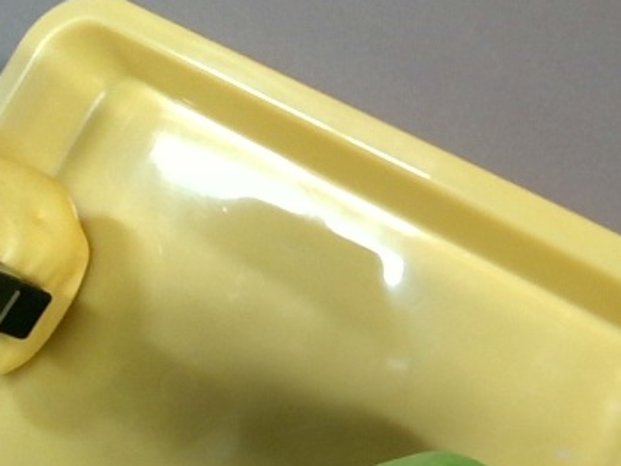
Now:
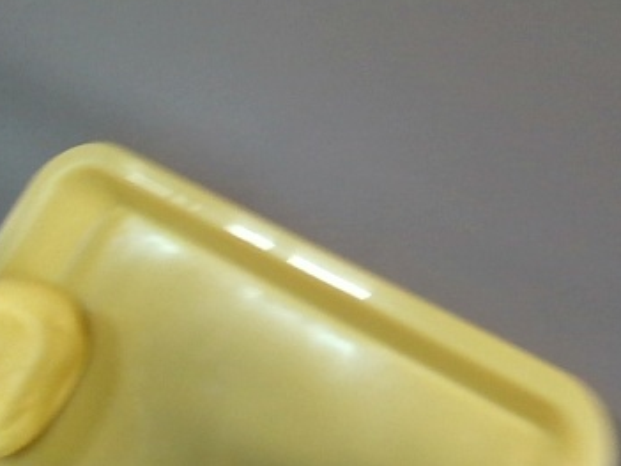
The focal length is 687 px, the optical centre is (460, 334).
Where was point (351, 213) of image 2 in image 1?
[409, 84]
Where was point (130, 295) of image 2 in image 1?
[142, 186]
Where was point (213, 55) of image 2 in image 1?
out of view
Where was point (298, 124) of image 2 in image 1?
out of view
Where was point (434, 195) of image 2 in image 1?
[512, 61]
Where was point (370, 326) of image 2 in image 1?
[438, 220]
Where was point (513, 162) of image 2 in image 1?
[613, 17]
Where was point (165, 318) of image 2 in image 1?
[185, 213]
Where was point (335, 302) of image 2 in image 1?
[394, 189]
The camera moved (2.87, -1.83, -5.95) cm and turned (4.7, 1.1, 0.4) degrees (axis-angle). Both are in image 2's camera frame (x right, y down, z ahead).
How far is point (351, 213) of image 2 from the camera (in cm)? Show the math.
Same point in image 1: (409, 84)
Lens distortion: small
Without the rotation = (409, 84) rotated by (-4.7, -1.1, -0.4) degrees = (396, 146)
Parallax in y = 146 − 213 = -67 px
Pixels from centre = 146 − 334 = -188 px
Depth = (focal length × move down − pixels from centre × move ahead) ÷ parallax = (687 × (-1.83) − (-188) × (-5.95)) ÷ (-67) = (-1257.21 − 1118.6) ÷ (-67) = -2375.81 ÷ (-67) = 35.5 cm
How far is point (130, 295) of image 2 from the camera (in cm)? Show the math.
Same point in image 1: (142, 186)
Lens distortion: small
Without the rotation = (142, 186) rotated by (-4.7, -1.1, -0.4) degrees = (130, 245)
Parallax in y = 245 − 295 = -50 px
Pixels from centre = 245 − 334 = -89 px
Depth = (focal length × move down − pixels from centre × move ahead) ÷ parallax = (687 × (-1.83) − (-89) × (-5.95)) ÷ (-50) = (-1257.21 − 529.55) ÷ (-50) = -1786.76 ÷ (-50) = 35.7 cm
